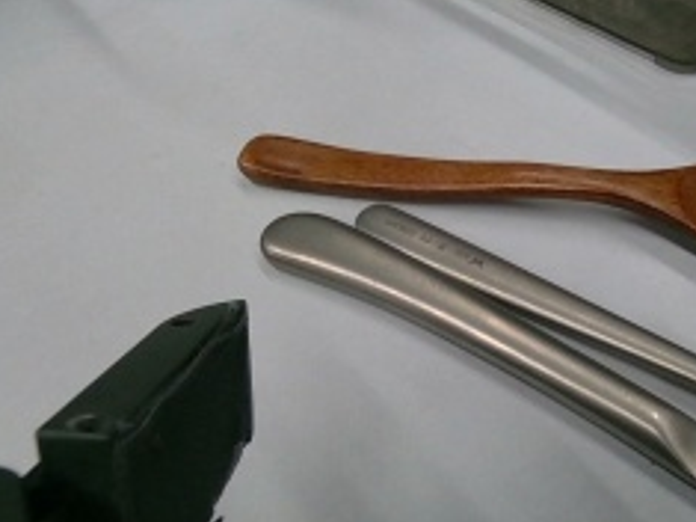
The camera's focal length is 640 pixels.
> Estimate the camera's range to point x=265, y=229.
The camera depth at point x=265, y=229 is 172 mm.
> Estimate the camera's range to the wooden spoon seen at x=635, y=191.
The camera depth at the wooden spoon seen at x=635, y=191 is 153 mm.
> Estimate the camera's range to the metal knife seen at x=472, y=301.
The camera depth at the metal knife seen at x=472, y=301 is 146 mm.
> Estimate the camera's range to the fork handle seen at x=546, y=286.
The camera depth at the fork handle seen at x=546, y=286 is 146 mm.
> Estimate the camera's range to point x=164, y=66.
The camera depth at point x=164, y=66 is 239 mm.
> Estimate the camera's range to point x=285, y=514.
The camera depth at point x=285, y=514 is 125 mm.
